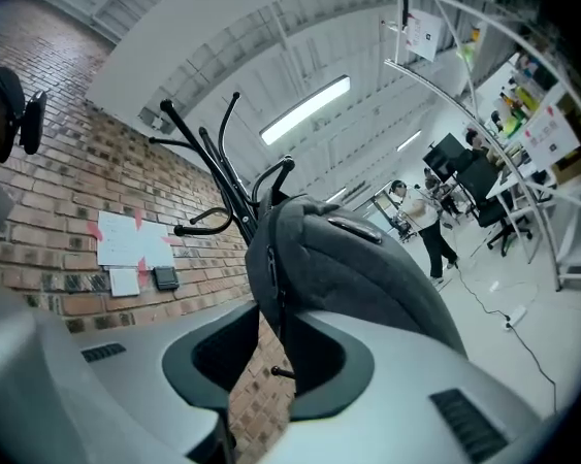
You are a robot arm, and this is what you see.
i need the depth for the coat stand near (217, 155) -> approximately 0.356 m
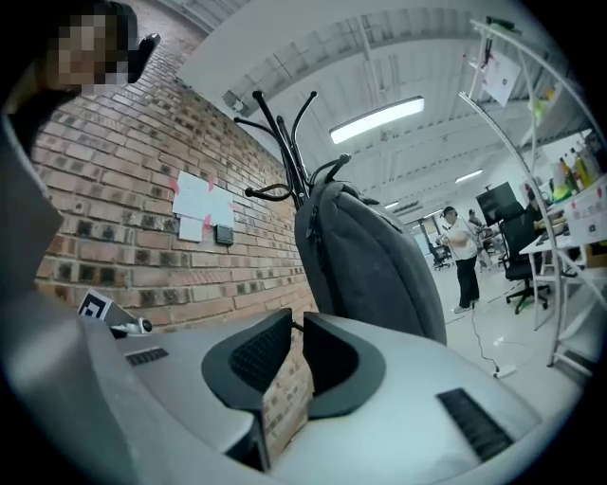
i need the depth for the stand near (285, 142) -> approximately 0.299 m
